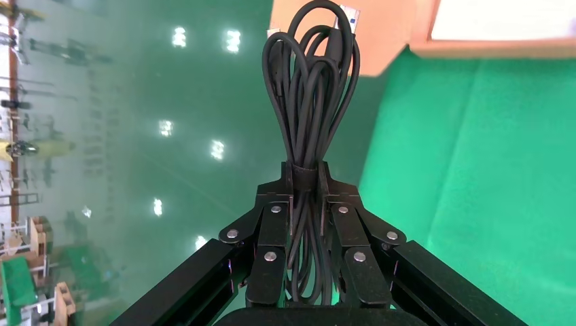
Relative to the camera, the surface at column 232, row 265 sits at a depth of 10.2 centimeters.
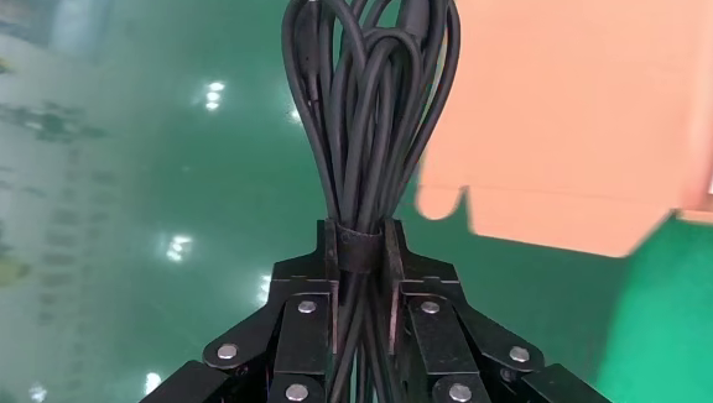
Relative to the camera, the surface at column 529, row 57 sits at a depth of 51.2 centimeters.
